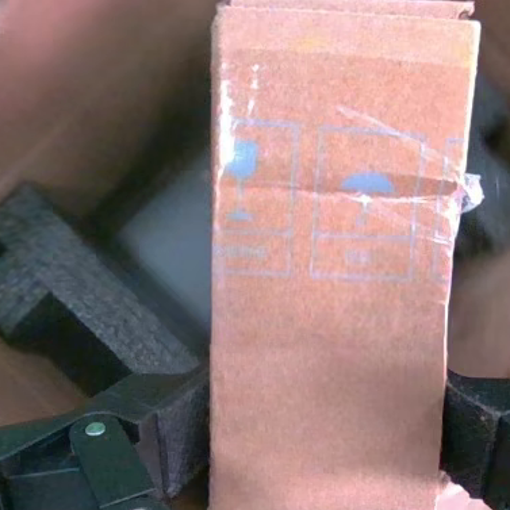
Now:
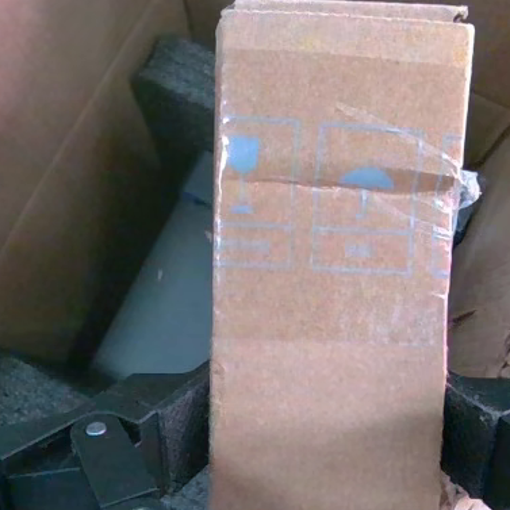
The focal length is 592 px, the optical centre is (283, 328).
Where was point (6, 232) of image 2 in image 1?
[85, 90]
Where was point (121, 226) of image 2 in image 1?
[182, 108]
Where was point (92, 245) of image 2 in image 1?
[151, 119]
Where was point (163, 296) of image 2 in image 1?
[201, 191]
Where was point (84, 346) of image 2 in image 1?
[113, 212]
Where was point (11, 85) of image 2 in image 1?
out of view
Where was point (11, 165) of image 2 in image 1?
[113, 29]
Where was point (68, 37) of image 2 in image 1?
out of view
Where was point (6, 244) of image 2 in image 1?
[81, 101]
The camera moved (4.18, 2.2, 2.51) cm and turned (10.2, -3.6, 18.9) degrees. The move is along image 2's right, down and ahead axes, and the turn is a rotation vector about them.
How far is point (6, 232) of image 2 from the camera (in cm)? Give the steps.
In image 1: (85, 90)
Lens distortion: small
With the camera's turn undone = (85, 90) rotated by (-10.2, 3.6, -18.9) degrees = (87, 272)
Parallax in x = 87 - 6 = 81 px
Pixels from centre = 87 - 283 = -196 px
Depth = (focal length · move right - pixels from centre · move ahead) / parallax = (592 · 4.18 - (-196) · 2.51) / 81 = (2474.56 - (-491.96)) / 81 = 2966.52 / 81 = 36.6 cm
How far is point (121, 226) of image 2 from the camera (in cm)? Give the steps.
In image 1: (182, 108)
Lens distortion: small
With the camera's turn undone = (182, 108) rotated by (-10.2, 3.6, -18.9) degrees = (177, 257)
Parallax in x = 177 - 121 = 56 px
Pixels from centre = 177 - 283 = -106 px
Depth = (focal length · move right - pixels from centre · move ahead) / parallax = (592 · 4.18 - (-106) · 2.51) / 56 = (2474.56 - (-266.06)) / 56 = 2740.62 / 56 = 48.9 cm
